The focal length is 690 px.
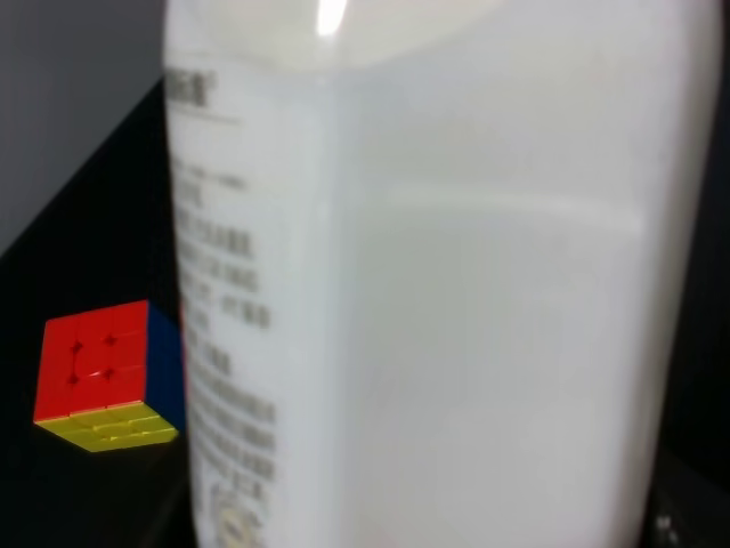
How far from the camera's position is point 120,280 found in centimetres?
41.8

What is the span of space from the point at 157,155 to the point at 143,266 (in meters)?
0.085

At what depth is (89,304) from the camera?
415mm

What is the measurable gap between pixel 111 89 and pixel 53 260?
12.2 cm

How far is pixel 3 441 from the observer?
38.1cm

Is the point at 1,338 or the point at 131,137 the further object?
the point at 131,137

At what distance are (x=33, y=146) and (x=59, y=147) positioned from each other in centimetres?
1.6

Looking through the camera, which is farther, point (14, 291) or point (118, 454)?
point (14, 291)

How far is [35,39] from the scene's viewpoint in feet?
1.382

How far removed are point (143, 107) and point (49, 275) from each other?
13.4 cm

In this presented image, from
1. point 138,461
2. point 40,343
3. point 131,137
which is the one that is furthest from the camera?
point 131,137

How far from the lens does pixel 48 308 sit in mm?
421

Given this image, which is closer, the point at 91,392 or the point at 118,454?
the point at 91,392

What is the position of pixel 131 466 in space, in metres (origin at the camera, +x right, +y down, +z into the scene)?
(-0.122, 0.096, 0.357)

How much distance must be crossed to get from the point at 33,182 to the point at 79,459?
19.3cm

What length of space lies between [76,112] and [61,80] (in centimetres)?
2.3

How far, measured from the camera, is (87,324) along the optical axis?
33.6 cm

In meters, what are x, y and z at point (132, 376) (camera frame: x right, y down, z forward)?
(-0.109, 0.045, 0.318)

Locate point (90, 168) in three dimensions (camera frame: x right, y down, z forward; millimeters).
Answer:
(-188, -74, 469)

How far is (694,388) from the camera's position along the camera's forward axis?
324 millimetres

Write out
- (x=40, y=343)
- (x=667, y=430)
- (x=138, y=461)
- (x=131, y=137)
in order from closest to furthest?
(x=667, y=430) → (x=138, y=461) → (x=40, y=343) → (x=131, y=137)

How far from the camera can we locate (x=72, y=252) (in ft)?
1.436

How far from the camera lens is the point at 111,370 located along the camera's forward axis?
1.056 feet
